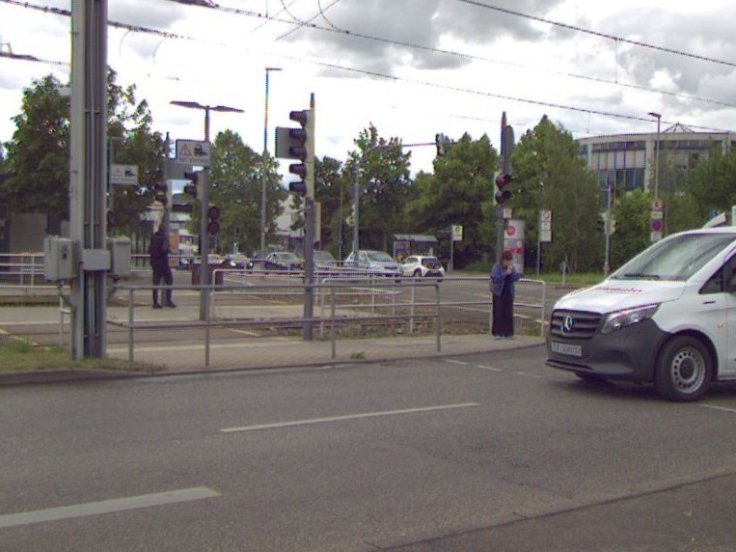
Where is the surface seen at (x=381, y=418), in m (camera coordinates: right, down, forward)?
(0.10, 1.18, 8.26)

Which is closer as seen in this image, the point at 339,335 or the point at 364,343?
the point at 364,343

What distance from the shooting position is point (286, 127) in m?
15.4

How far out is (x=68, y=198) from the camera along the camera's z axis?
37.7 ft

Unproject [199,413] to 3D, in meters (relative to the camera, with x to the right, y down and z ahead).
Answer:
(-1.48, 1.15, 8.20)

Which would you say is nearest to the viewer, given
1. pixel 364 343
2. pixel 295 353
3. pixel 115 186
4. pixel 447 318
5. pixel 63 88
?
pixel 63 88

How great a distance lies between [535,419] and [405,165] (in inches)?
2701

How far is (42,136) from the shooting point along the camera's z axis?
31.3 meters

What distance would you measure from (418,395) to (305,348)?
3765mm

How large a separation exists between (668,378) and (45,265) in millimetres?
7543

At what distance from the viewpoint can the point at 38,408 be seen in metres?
8.14

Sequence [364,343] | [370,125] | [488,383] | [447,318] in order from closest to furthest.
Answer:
[488,383] < [364,343] < [447,318] < [370,125]

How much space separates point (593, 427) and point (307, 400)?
2.65 meters

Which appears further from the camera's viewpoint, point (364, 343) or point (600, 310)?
point (364, 343)

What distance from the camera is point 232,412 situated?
8.53m

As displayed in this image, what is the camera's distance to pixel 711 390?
10.5 metres

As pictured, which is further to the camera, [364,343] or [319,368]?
[364,343]

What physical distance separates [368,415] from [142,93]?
90.2 feet

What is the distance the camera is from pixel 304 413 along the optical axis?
838cm

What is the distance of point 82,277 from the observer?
11566 millimetres

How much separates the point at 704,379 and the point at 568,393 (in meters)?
1.59

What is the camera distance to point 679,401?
31.9 feet

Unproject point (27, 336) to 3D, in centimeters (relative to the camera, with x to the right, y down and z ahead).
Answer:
(-520, 88, 1413)
